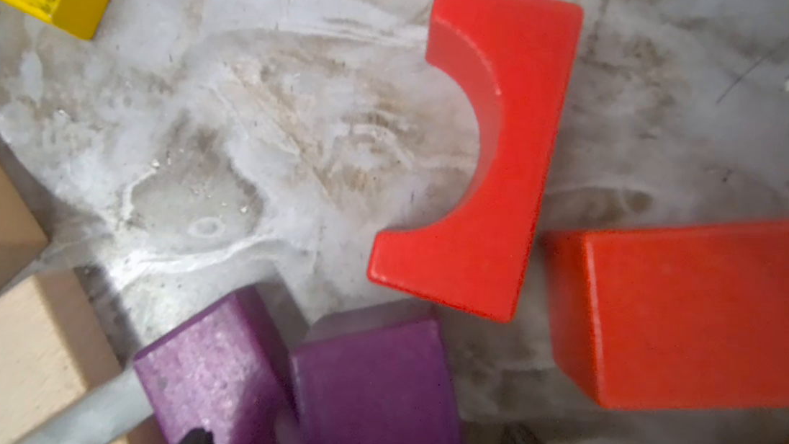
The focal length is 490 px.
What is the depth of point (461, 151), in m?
0.119
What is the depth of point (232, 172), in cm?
12.5
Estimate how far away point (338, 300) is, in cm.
12.0
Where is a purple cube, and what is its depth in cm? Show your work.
Pixel: (371, 373)
Edge pixels: (301, 422), (453, 392)
Size in the image = √((453 - 301)² + (422 - 392)²) = 155 px
Actual size ≈ 2.9 cm
Depth = focal length · actual size / size in the image = 490 · 2.9 / 155 = 9.2 cm
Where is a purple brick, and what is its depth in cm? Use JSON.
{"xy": [213, 373], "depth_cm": 10.8}
